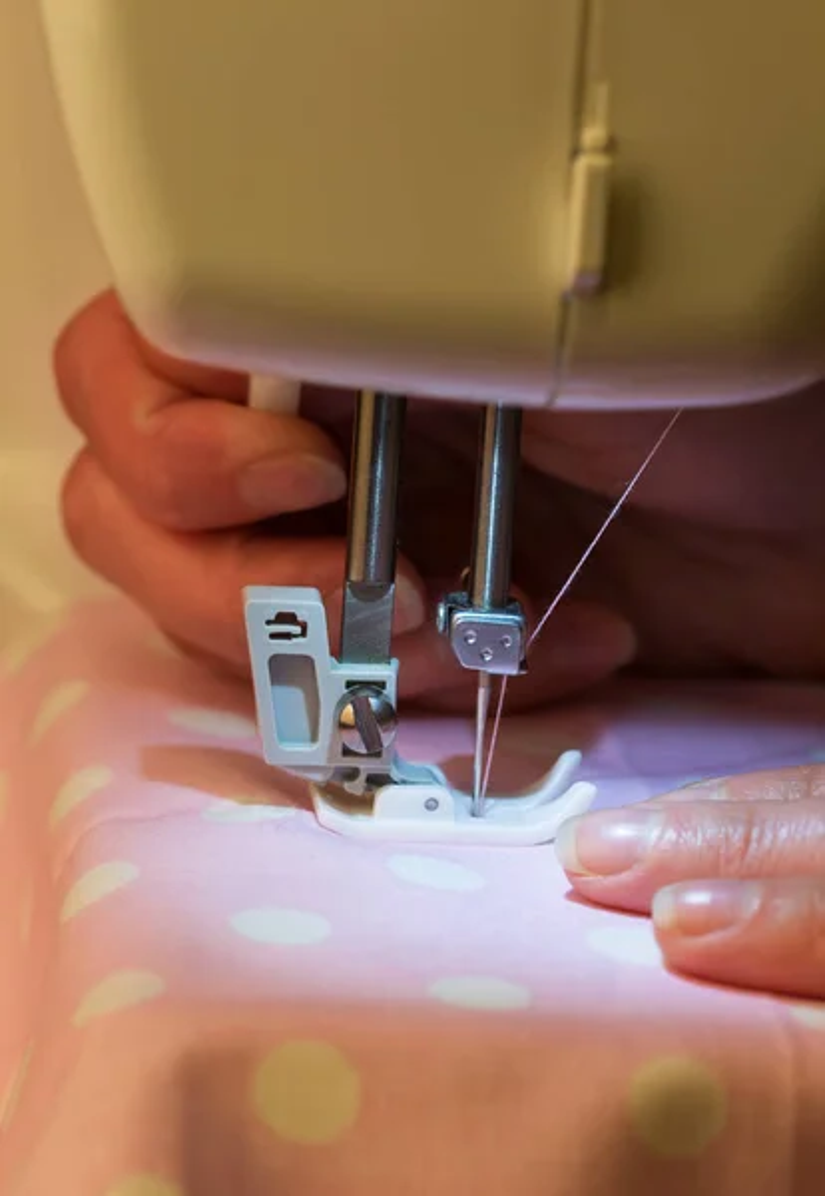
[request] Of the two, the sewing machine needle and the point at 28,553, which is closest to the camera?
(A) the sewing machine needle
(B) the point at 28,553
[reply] (A) the sewing machine needle
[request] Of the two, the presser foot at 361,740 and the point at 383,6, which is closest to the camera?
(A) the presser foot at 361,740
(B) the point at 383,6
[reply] (B) the point at 383,6
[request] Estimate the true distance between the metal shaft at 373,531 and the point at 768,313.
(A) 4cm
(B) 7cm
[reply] (B) 7cm
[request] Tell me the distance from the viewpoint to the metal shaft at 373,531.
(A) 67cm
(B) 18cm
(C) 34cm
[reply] (C) 34cm
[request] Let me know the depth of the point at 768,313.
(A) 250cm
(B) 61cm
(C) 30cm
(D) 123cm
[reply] (C) 30cm
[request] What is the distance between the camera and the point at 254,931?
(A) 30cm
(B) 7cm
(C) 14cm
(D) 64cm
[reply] (A) 30cm
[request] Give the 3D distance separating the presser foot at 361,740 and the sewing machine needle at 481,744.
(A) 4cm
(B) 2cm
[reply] (B) 2cm
